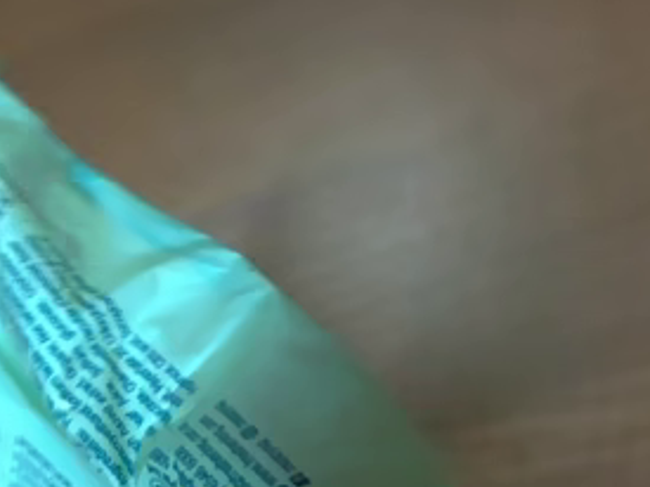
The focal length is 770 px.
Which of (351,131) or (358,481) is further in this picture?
(351,131)

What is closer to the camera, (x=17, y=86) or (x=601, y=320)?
(x=601, y=320)

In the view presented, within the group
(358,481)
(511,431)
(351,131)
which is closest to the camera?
(358,481)

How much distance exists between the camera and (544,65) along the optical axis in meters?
0.343

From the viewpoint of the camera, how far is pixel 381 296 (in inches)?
13.19

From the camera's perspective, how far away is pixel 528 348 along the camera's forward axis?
0.327 m

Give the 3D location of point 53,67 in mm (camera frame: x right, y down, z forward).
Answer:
(-130, -84, 361)

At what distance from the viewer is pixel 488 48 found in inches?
13.63

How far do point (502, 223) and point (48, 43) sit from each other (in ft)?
0.743

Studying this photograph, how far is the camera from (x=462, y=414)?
32.6cm

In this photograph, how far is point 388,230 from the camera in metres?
0.339

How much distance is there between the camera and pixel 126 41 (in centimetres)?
36.0

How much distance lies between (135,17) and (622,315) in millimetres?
253

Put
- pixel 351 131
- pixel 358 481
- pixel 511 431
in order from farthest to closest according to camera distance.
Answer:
pixel 351 131 → pixel 511 431 → pixel 358 481

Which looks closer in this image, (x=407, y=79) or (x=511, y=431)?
(x=511, y=431)

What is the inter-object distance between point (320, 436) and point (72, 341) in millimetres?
44

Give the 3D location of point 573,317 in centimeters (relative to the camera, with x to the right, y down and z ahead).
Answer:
(10.2, 3.1, 32.8)

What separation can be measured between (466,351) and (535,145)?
9.2cm

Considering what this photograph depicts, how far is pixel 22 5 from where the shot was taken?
367 mm

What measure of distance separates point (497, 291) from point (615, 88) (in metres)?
0.098

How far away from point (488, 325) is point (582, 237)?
0.174 ft

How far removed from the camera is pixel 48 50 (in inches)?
14.28

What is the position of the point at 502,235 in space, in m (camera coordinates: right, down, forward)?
(0.074, -0.003, 0.335)
